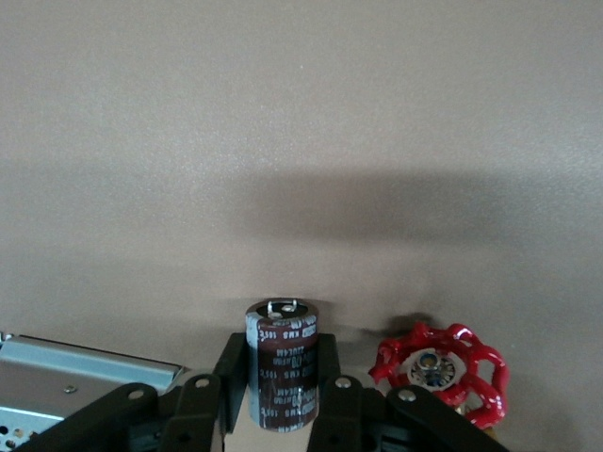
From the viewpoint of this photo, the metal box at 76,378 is 15.9 cm away.
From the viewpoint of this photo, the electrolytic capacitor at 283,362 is 14.0 cm away.
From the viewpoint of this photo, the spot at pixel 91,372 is 16.3 cm away.
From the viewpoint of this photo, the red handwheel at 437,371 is 13.4 cm away.
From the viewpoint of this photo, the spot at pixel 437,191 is 15.6 cm away.
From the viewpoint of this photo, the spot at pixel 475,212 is 15.6 cm away.
